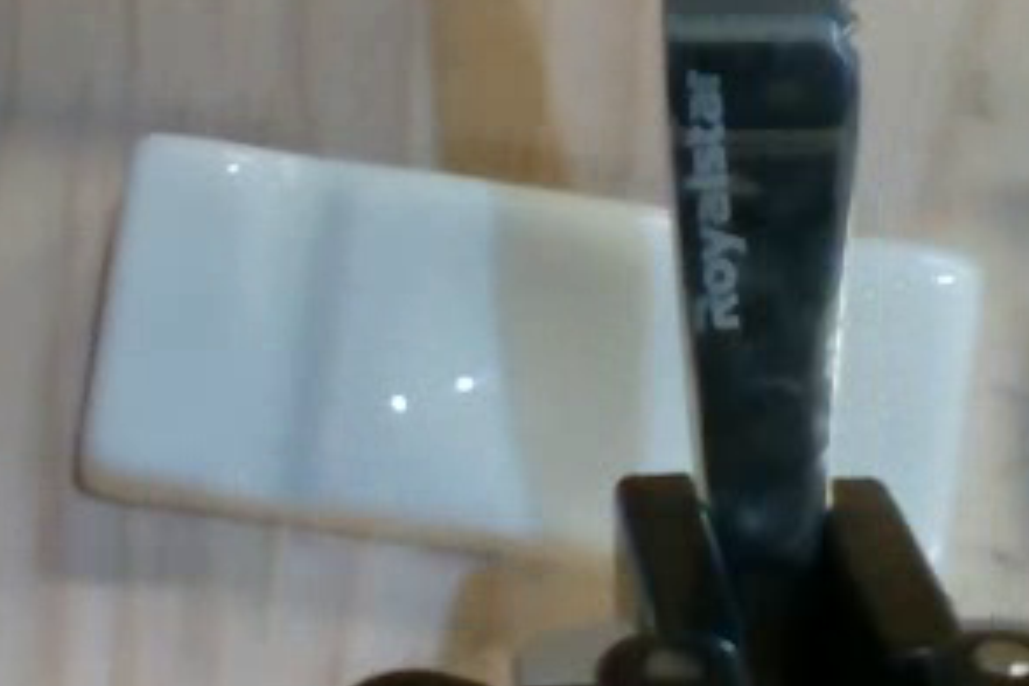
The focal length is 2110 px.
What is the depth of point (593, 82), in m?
0.282
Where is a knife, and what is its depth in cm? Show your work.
Location: (761, 64)
Endpoints: (665, 45), (847, 40)
Apparent size = sqrt((847 - 665)**2 + (45 - 40)**2) = 182 px
Actual size ~ 1.3 cm
Distance from the camera = focal length * actual size / apparent size = 2110 * 1.3 / 182 = 15.1 cm
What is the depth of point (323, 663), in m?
0.264
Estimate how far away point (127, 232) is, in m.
0.264
